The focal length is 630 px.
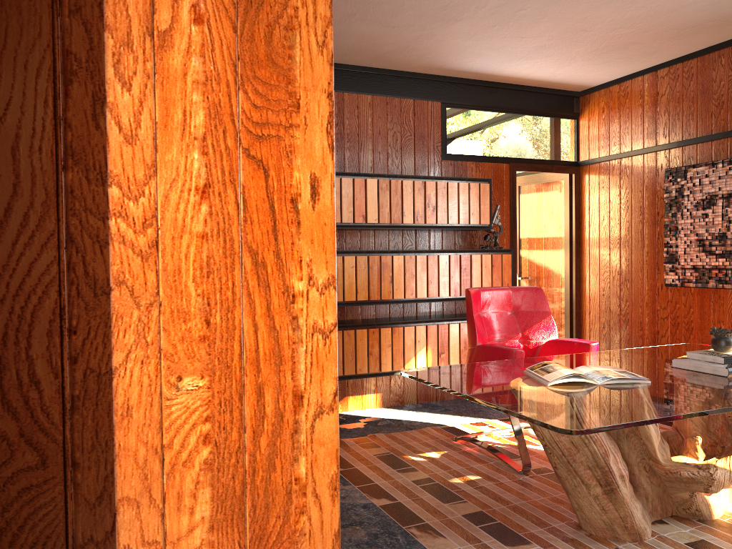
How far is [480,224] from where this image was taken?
15.9ft

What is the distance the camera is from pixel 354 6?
11.8ft

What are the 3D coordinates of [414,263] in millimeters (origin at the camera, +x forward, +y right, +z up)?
(4591, 349, 80)

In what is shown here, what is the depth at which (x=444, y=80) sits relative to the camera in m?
5.00

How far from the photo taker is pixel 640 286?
499cm

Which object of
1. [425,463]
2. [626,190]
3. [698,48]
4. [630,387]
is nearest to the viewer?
[630,387]

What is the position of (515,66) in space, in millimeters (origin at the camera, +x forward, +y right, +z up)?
(4788, 1131, 1569)

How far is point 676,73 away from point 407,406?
3178 mm

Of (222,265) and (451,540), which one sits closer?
(222,265)

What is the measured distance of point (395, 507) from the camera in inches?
115

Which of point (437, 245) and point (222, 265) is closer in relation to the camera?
point (222, 265)

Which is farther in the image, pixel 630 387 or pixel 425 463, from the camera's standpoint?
pixel 425 463

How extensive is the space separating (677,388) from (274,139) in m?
2.07

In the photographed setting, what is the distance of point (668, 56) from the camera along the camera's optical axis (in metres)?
4.58

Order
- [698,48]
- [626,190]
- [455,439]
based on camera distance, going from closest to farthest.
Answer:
[455,439] → [698,48] → [626,190]

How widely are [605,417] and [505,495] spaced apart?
1.19 metres

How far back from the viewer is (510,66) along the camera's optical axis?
477 centimetres

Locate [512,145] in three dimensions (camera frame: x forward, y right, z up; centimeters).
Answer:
(532, 123, 108)

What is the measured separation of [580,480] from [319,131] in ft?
6.65

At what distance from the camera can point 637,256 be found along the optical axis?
16.5 ft

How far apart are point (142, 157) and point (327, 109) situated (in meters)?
0.29

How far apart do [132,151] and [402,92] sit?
422 centimetres

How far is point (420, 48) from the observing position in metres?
4.33
